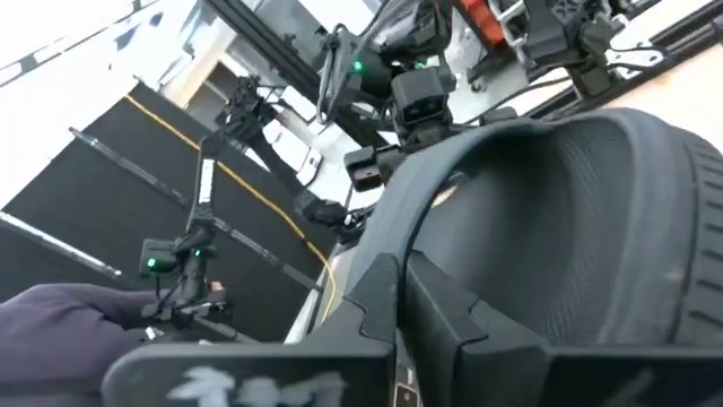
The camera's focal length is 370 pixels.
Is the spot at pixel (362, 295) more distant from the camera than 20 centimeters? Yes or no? no
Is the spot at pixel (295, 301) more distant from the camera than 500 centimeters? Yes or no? no
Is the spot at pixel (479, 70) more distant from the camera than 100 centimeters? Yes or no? yes
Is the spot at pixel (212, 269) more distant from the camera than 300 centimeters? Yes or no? no
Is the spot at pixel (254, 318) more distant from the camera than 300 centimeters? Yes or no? no
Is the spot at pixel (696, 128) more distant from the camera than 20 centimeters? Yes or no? yes
